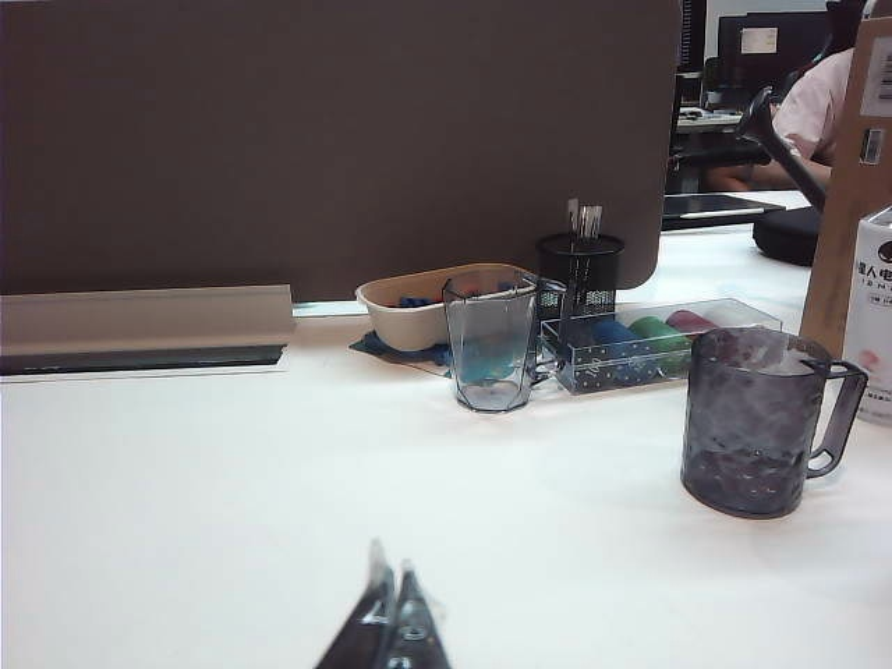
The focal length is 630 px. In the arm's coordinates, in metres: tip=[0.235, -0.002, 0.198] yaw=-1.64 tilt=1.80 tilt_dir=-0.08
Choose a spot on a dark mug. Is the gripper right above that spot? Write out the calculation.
Dark mug: at (751, 420)
Going straight down, the gripper lands: below the image
Gap right in the image ≈ 0.172 m
Gap up in the image ≈ 0.258 m
Image right, in the arm's axes = (cos(yaw), sin(yaw)) = (cos(-1.64), sin(-1.64)) = (-0.069, -0.998)
Image up, in the arm's axes = (-sin(yaw), cos(yaw)) = (0.998, -0.069)
Move = gap right * image right + gap up * image up = 0.172 * (-0.069, -0.998) + 0.258 * (0.998, -0.069) = (0.246, -0.189) m
New position = tip + move = (0.235, -0.002) + (0.246, -0.189) = (0.481, -0.191) m
Distance to move = sqrt(0.246^2 + (-0.189)^2) = 0.310 m
Lined up (within 0.02 m)? 0.310 >= 0.02, so no
